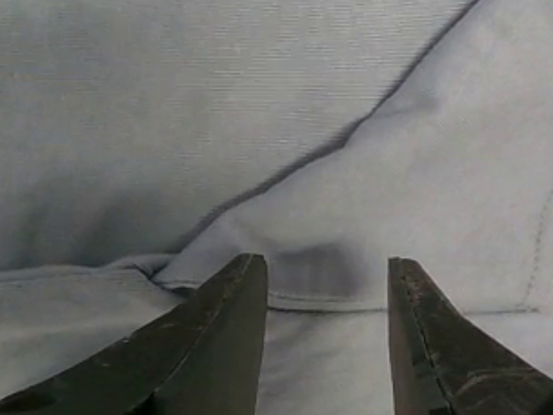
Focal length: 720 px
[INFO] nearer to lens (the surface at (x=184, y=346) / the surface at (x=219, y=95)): surface at (x=184, y=346)
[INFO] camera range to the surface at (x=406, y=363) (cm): 10
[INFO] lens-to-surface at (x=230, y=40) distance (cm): 15
